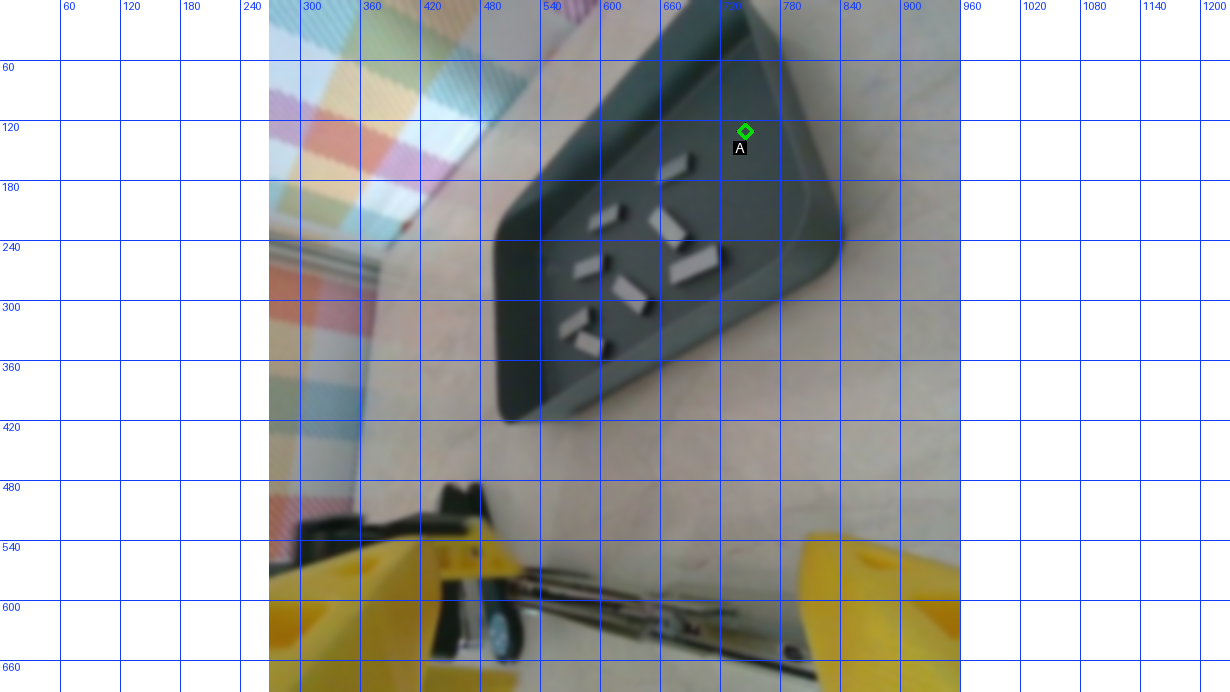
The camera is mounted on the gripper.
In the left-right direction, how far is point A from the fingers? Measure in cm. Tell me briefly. Best guess: 7.6 cm to the right.
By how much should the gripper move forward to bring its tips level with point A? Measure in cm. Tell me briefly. Still 28.1 cm.
